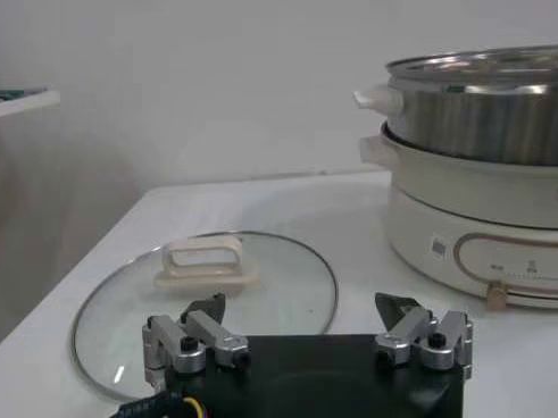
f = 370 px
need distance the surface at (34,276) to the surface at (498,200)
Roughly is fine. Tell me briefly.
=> About 964 mm.
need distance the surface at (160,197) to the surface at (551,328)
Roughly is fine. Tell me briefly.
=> roughly 626 mm
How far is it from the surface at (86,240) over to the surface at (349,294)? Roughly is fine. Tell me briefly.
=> Straight line: 665 mm.
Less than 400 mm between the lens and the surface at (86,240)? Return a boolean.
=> false
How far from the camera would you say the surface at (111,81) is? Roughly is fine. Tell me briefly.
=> It's about 695 mm away.
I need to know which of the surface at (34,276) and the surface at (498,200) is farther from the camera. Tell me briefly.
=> Farther: the surface at (34,276)
